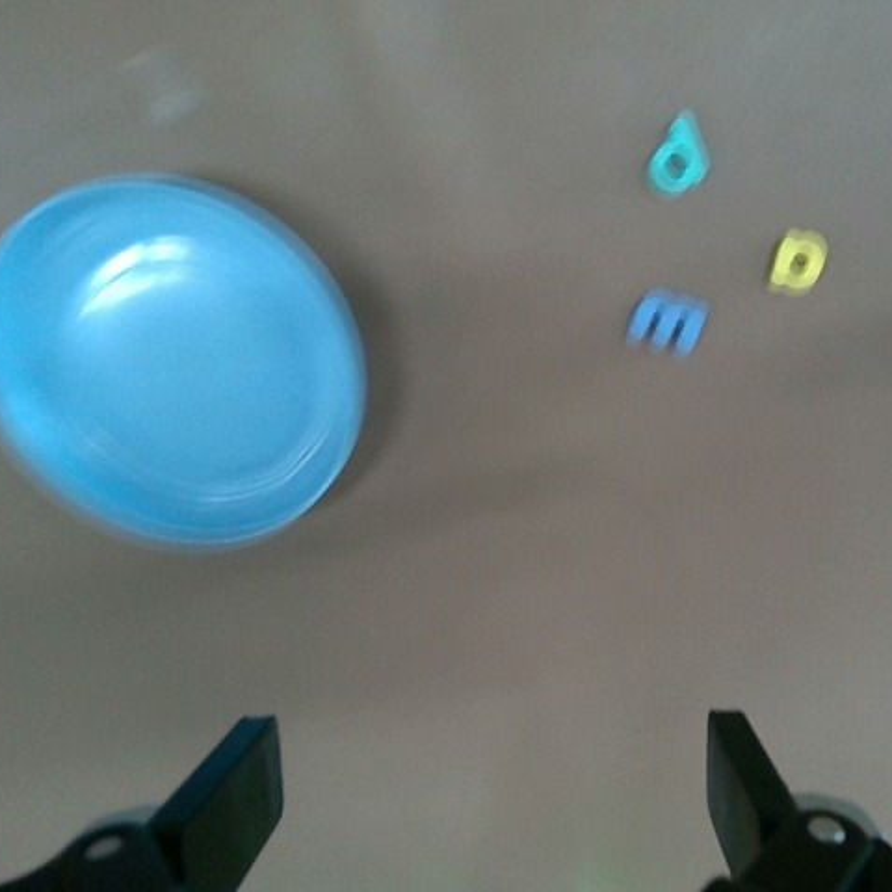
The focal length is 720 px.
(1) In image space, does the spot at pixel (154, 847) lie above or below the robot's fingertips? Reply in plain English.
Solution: In the photo, the spot at pixel (154, 847) is below the robot's fingertips.
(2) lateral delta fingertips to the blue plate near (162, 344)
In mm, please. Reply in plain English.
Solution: Lining my fingers up with the blue plate near (162, 344) takes a sideways move of 197 millimeters to the left.
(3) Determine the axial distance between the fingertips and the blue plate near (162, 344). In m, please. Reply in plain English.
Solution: In the gripper's forward direction, the gap from the tips to the blue plate near (162, 344) measures 0.235 meters.
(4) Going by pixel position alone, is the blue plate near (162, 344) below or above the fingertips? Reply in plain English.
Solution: The blue plate near (162, 344) appears above the fingertips in the image.
